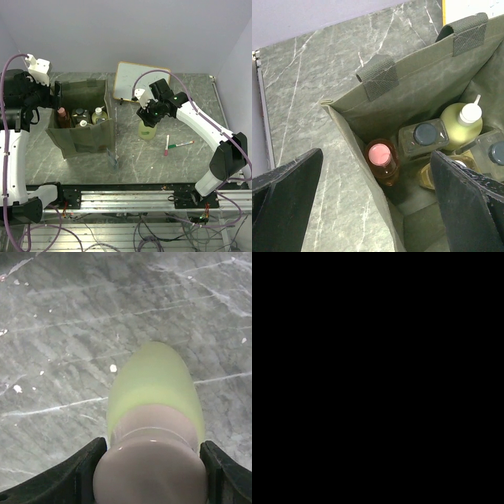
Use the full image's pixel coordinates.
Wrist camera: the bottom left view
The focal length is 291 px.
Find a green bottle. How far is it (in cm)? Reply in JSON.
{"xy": [154, 379], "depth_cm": 16.4}
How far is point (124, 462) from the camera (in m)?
0.112
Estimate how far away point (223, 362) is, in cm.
29.0
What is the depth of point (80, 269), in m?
0.253
